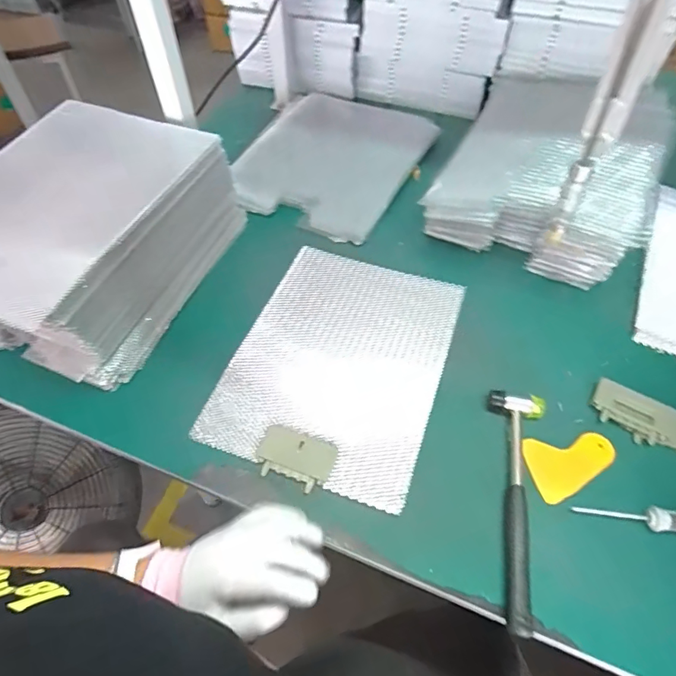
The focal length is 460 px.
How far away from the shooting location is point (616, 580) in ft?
1.532

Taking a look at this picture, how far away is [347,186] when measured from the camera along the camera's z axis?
74.2cm

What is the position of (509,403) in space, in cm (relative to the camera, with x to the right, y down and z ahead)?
(19.6, 7.5, 52.9)

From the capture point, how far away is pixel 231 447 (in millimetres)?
519

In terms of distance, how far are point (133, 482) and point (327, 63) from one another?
953mm

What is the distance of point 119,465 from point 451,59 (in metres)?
1.044

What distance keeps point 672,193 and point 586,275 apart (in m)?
0.243

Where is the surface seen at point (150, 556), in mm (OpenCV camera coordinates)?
(-171, 200, 421)

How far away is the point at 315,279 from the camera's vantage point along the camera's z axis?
0.658 meters

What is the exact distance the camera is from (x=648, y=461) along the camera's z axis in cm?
50.5

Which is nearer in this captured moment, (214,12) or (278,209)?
(278,209)

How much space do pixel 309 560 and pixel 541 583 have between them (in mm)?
261

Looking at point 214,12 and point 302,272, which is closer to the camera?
point 302,272

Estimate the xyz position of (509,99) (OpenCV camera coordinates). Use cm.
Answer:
(31.9, -44.4, 85.8)

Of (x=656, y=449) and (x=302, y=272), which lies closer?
(x=656, y=449)

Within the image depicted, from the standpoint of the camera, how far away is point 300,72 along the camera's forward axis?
94.2 centimetres

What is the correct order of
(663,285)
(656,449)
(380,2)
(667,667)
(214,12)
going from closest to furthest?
1. (667,667)
2. (656,449)
3. (663,285)
4. (380,2)
5. (214,12)

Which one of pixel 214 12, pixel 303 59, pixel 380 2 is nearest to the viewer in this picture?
pixel 380 2

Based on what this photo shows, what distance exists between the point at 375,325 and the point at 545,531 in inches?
12.17

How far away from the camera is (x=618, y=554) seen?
18.67 inches

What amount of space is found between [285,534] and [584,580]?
1.043ft

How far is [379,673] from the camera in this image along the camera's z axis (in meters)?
0.540

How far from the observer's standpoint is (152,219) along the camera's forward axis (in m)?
0.547
